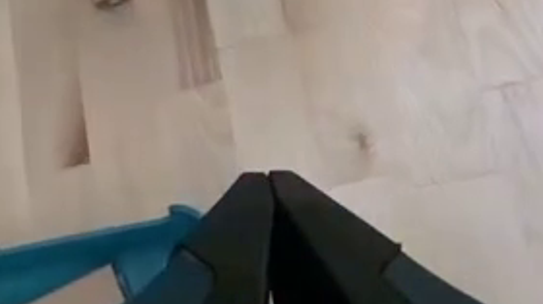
What's the range from the camera to the surface at <82, 275>?
a: 18.1cm
b: 37.6cm
b

Report the depth value at the surface at <97, 128>.
a: 99.9cm
b: 39.4cm
c: 62.8cm
d: 158.9cm
b

What's the length of the vector from the surface at <516, 101> to the surface at <82, 275>?
a: 26.6cm
b: 13.0cm
c: 54.3cm
d: 6.4cm
a

Give the depth of the surface at <392, 177> relative to the camera.
a: 35.6cm
b: 16.4cm
a

